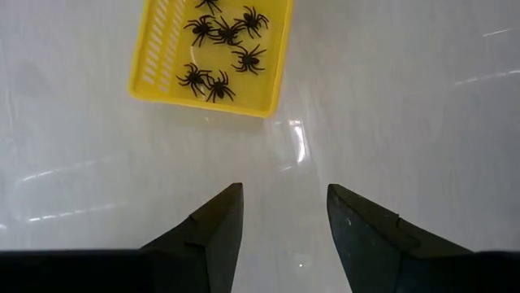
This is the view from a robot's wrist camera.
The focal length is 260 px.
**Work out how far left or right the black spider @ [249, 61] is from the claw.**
2.3 cm to the left

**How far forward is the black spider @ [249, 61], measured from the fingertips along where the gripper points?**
16.8 cm

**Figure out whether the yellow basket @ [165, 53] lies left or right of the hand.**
left

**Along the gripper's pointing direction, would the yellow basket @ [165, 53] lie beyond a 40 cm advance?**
no

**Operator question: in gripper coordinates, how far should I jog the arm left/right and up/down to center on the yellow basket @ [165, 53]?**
9.6 cm to the left and 5.6 cm up

